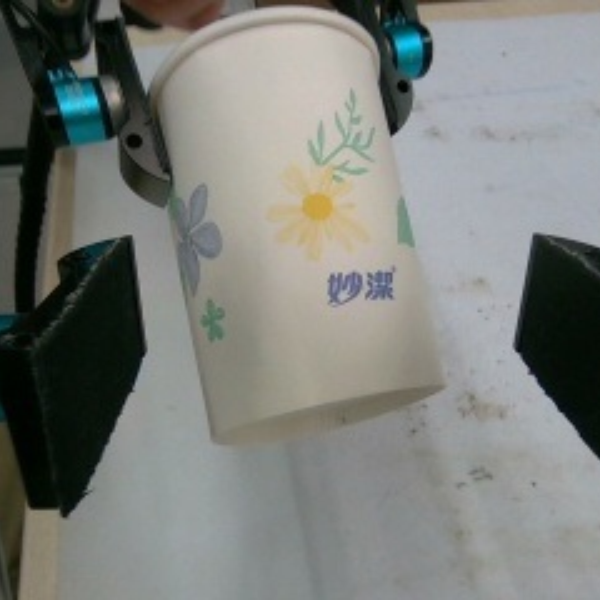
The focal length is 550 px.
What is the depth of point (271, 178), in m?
0.11
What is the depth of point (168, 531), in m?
0.20
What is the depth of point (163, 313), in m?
0.27
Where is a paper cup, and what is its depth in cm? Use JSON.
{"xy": [303, 286], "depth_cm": 10.3}
